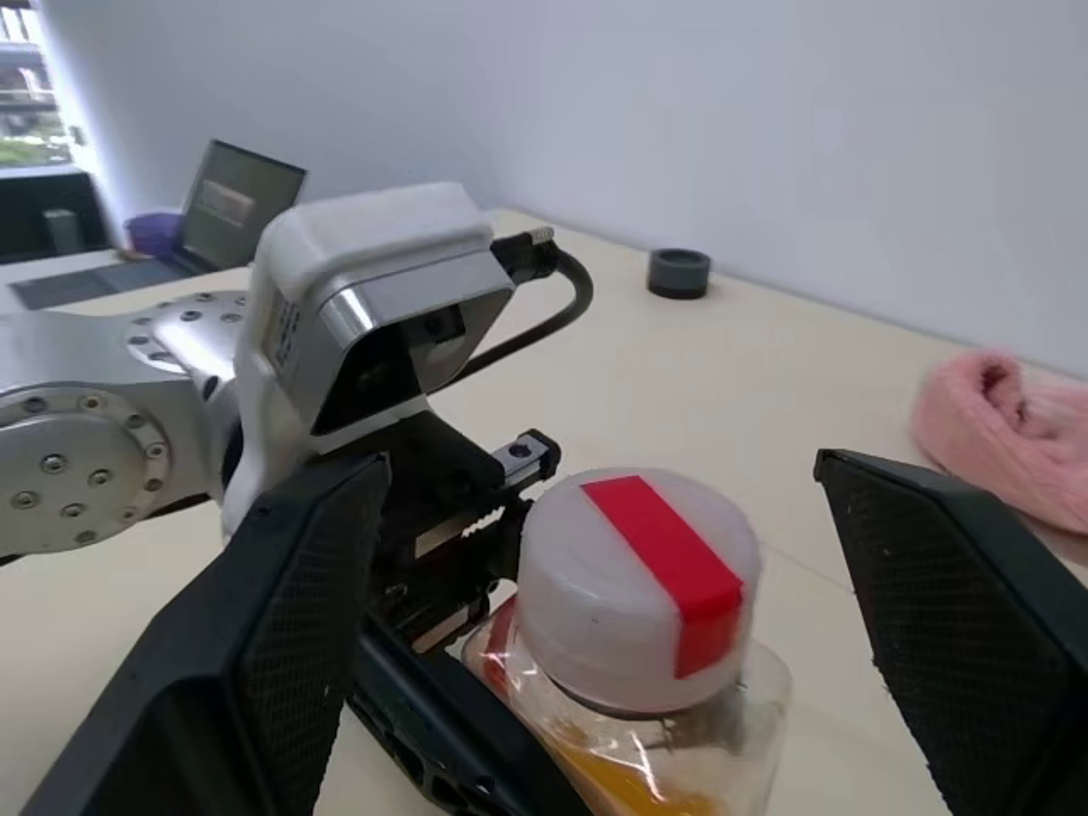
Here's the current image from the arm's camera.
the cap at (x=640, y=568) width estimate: 0.03 metres.
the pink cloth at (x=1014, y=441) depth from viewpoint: 0.36 metres.
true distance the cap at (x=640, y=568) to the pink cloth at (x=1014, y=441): 0.37 metres.
